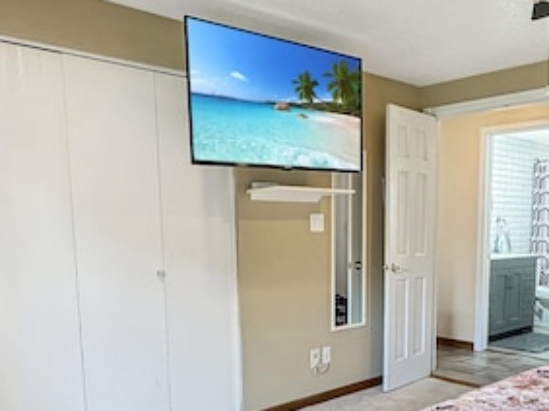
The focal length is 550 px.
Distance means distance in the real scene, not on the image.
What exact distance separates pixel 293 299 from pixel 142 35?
176cm

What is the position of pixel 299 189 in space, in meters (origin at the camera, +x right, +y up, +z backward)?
(0.17, 0.08, -3.47)

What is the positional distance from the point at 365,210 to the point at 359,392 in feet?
4.54

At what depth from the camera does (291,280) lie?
12.1 ft

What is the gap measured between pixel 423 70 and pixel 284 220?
5.20 feet

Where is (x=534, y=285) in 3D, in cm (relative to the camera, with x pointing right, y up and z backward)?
(302, -93, -599)

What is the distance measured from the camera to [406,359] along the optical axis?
411 centimetres

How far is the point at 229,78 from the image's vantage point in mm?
2950

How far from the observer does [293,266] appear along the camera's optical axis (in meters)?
3.70

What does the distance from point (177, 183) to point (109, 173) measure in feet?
1.22

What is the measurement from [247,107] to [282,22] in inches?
25.3

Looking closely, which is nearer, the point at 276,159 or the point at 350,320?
the point at 276,159

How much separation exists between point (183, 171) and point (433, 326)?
96.0 inches

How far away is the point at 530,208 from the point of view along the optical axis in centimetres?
646

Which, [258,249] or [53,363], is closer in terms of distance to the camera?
[53,363]

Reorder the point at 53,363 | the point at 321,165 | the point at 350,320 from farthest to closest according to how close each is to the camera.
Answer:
the point at 350,320
the point at 321,165
the point at 53,363

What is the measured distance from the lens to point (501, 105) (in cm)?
407

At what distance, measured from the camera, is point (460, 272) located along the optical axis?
213 inches

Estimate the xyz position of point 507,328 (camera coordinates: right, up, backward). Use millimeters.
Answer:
(2532, -1331, -5569)

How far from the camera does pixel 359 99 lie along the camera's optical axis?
3.55 metres

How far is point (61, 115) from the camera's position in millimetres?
2954

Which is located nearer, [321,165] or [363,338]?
[321,165]

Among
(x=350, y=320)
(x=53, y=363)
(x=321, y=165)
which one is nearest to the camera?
(x=53, y=363)
